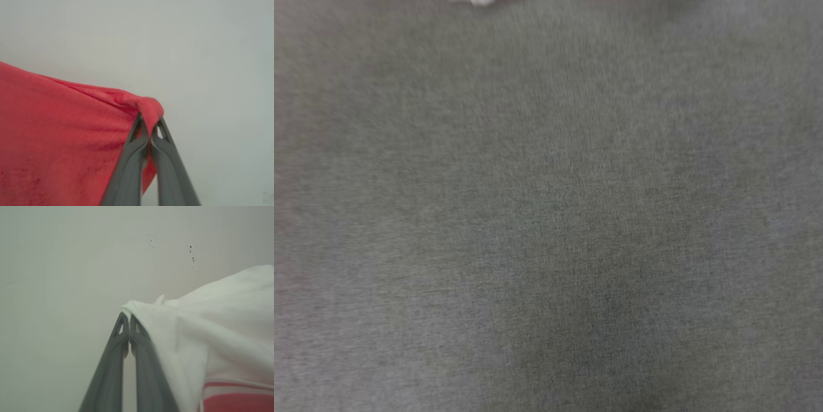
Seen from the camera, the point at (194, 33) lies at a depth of 30.7 cm.
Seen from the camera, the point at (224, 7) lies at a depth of 29.2 cm.
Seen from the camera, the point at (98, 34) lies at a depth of 31.6 cm.
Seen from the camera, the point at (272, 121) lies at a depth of 34.0 cm.
